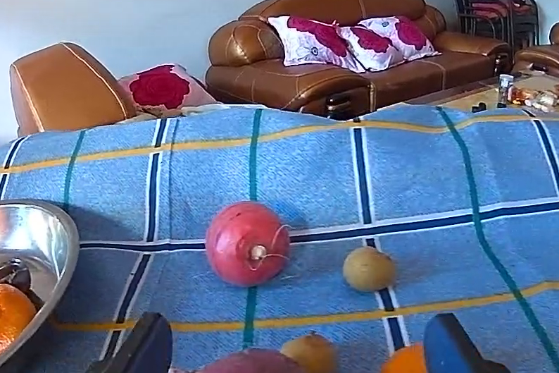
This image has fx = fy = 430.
1. If you cut out the small tan fruit at (367, 268) and the red round fruit at (248, 242) and pasted them in a row reversing their left-to-right order, which would be leftmost, the red round fruit at (248, 242) or the small tan fruit at (367, 268)?
the small tan fruit
2. Suppose a robot must pull the blue checked cloth at (503, 213), not push it, so it ends up further off-centre in the image. Which side of the blue checked cloth at (503, 213) should the gripper hold, right or left?
right
3. Pick the item nearer the photo's right edge: the red round fruit at (248, 242) or the small tan fruit at (367, 268)?
the small tan fruit
4. If the blue checked cloth at (503, 213) were pushed sideways toward the image's middle, would it go left or right?
left
